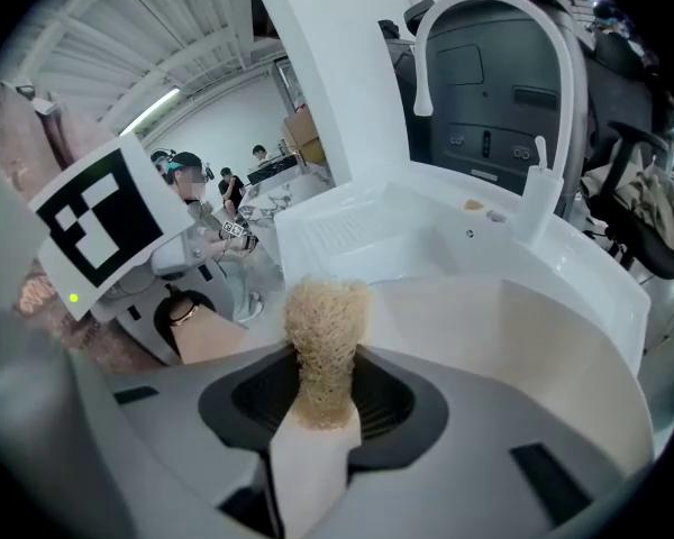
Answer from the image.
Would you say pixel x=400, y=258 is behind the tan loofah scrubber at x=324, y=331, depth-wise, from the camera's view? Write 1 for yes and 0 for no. 1
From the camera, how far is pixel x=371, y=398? around 8.2 centimeters
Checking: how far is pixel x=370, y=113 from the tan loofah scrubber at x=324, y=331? around 57.9 centimeters
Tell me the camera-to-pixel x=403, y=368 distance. around 7.1 centimeters
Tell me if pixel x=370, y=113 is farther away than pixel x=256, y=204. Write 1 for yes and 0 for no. 0
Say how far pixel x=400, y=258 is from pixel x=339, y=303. around 31.9 centimeters
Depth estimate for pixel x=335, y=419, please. around 10.2 centimeters
